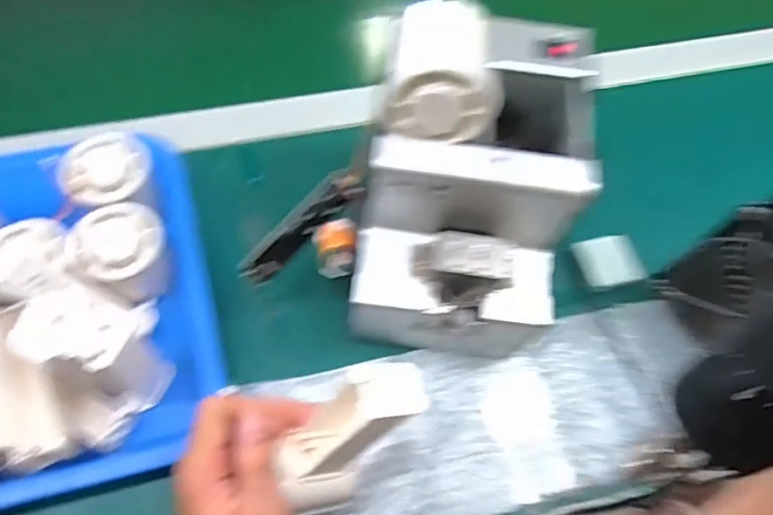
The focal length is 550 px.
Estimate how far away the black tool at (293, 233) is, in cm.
36.8
